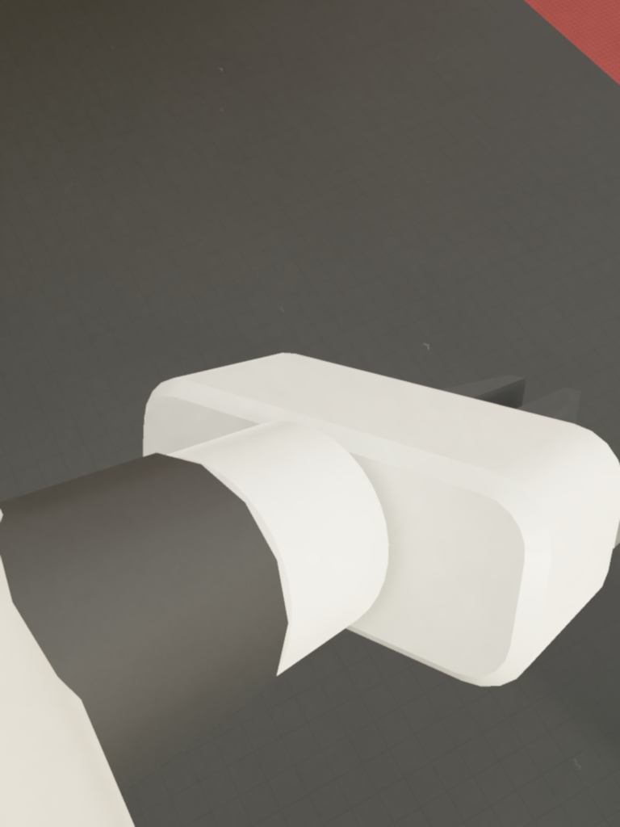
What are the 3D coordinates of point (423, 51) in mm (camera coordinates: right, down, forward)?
(80, -256, 613)

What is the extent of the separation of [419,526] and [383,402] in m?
0.042

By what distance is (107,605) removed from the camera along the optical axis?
0.419 feet

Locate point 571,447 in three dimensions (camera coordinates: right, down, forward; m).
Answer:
(0.059, 0.008, 0.197)

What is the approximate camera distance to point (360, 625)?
198 millimetres

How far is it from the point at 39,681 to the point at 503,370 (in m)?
0.384

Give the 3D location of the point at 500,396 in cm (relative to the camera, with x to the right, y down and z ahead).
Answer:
(6.7, -0.6, 30.3)

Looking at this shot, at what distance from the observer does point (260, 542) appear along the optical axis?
0.505 feet

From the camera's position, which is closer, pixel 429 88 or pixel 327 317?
pixel 327 317

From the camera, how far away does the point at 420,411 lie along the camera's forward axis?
21.1 cm

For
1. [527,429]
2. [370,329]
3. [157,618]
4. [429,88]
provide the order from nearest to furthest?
[157,618]
[527,429]
[370,329]
[429,88]

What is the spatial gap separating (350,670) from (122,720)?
26.8 cm

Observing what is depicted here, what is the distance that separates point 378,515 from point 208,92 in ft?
1.586

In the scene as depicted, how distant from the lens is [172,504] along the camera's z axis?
0.148 metres

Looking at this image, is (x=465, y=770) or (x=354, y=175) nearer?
(x=465, y=770)

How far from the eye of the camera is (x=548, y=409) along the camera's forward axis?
27.8 cm

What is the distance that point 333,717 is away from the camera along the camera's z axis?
370mm

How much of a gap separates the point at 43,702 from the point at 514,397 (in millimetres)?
236

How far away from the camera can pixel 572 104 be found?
0.578 m

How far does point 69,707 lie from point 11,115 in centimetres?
55.5

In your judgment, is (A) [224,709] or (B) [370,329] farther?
(B) [370,329]

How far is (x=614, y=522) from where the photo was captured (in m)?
0.207

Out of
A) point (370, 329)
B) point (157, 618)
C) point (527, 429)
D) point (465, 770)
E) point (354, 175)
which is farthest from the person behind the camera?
point (354, 175)
